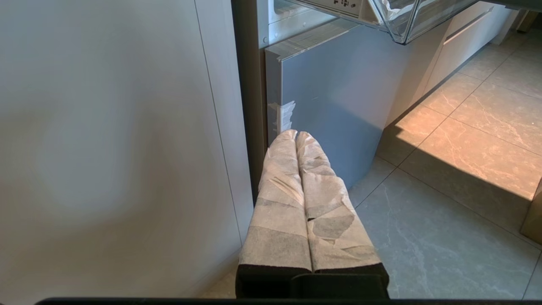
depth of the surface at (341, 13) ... 47.1 cm
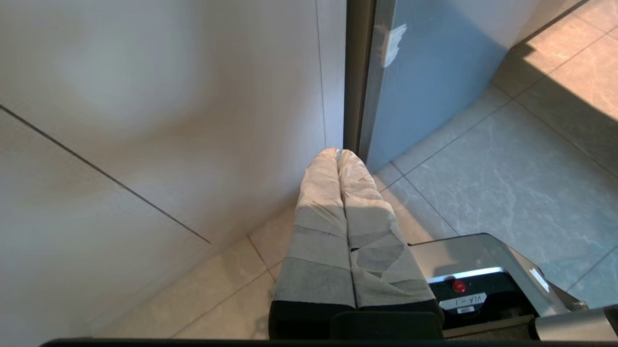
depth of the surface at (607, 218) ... 109.2 cm
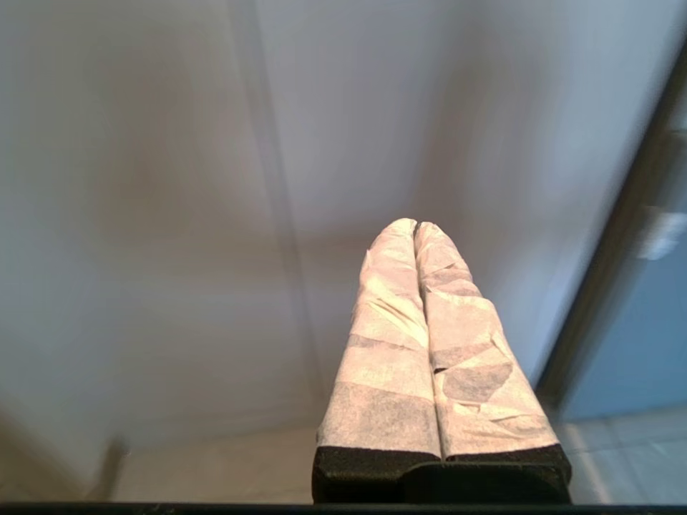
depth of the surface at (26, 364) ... 86.6 cm
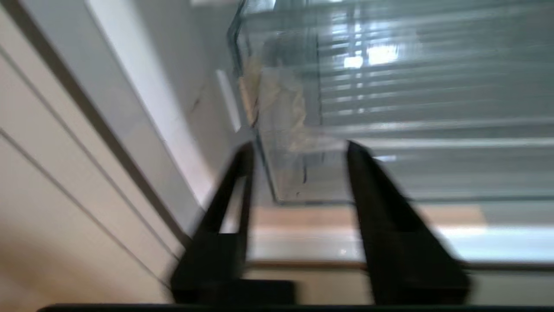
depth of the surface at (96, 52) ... 13.8 cm
